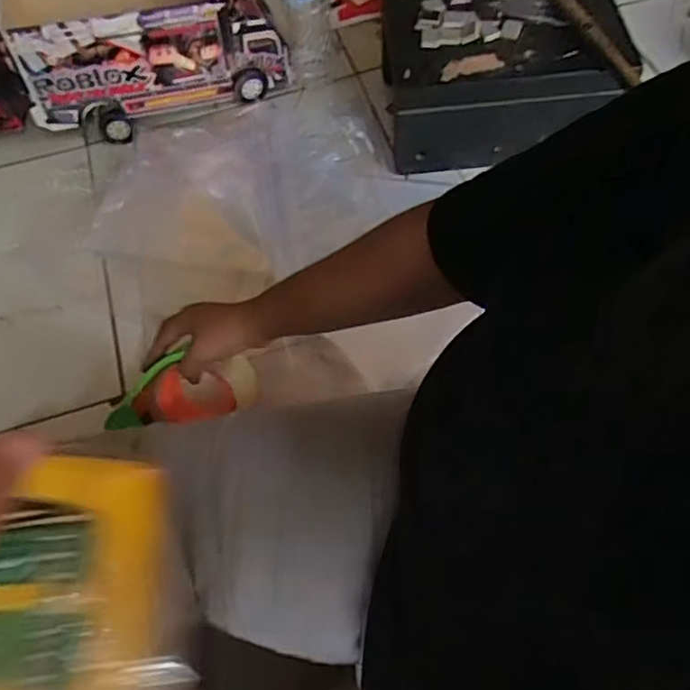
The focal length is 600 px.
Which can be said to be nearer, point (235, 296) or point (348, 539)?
point (348, 539)

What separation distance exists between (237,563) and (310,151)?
556mm

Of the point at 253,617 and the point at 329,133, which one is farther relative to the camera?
the point at 329,133

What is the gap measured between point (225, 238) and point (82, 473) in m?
0.60

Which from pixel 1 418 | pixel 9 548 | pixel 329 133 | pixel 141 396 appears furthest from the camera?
pixel 329 133

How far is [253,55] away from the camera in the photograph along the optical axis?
78.6 cm

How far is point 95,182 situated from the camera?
0.80m

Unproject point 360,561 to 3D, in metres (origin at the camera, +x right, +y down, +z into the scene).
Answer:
(0.011, 0.153, 0.424)

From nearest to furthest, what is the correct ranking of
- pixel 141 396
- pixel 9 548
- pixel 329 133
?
pixel 9 548 → pixel 141 396 → pixel 329 133

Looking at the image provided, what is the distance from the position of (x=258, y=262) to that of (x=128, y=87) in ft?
0.92

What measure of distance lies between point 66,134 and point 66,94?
127 mm

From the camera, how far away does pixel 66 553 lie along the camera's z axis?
170mm

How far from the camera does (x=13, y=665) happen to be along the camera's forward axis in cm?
15.4

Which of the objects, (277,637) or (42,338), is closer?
(277,637)

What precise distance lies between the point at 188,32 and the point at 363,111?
25.5 centimetres

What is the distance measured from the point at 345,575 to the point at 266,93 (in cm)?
67.7

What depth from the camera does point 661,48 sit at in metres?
0.90

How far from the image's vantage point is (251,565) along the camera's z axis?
0.43 metres

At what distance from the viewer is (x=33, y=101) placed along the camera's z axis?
0.73 m

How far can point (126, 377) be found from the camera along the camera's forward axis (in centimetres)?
68.0

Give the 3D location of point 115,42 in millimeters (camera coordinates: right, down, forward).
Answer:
(-269, -354, 705)

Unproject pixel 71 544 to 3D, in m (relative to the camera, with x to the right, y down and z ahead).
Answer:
(-0.077, 0.056, 0.171)

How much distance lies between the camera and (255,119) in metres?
0.83
